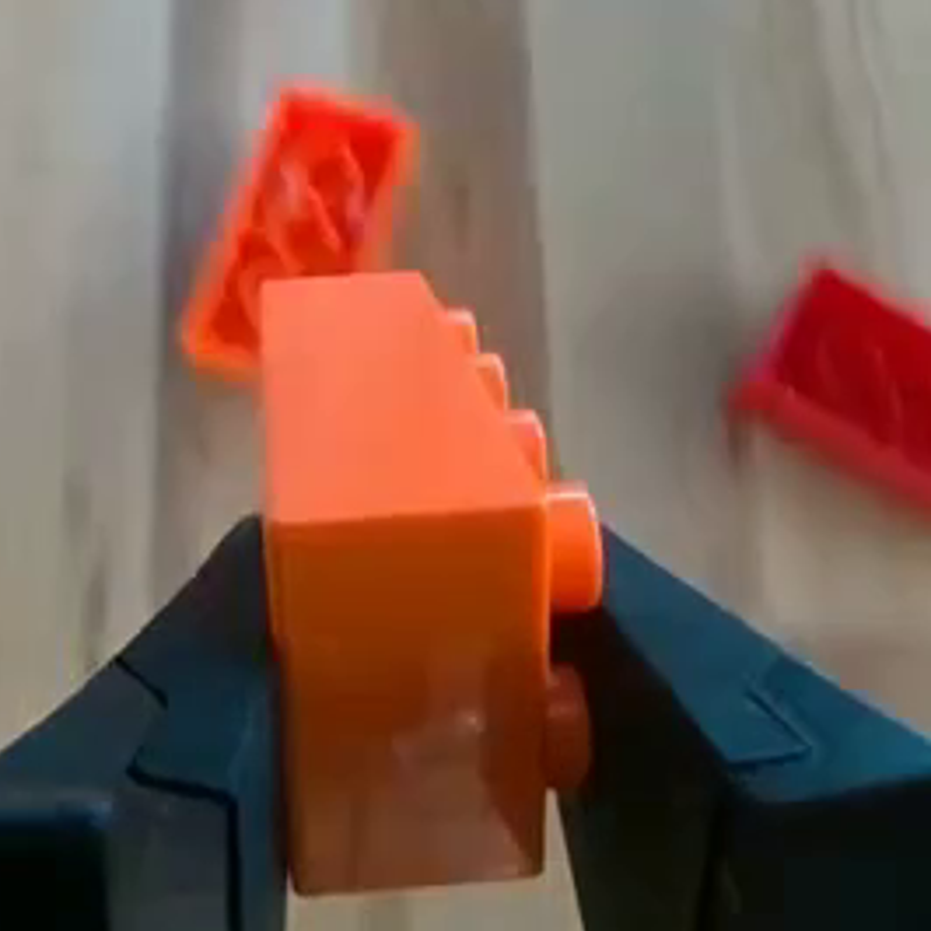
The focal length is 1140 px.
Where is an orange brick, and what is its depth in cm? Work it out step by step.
Location: (393, 572)
Edges: (267, 587), (550, 571)
Size in pixels = √((550 - 267)² + (587 - 571)²) = 283 px
Real size ≈ 2.0 cm
Depth = focal length × real size / size in pixels = 1140 × 2.0 / 283 = 8.1 cm
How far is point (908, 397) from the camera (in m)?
0.231
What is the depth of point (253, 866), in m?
0.075
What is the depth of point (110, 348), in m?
0.258
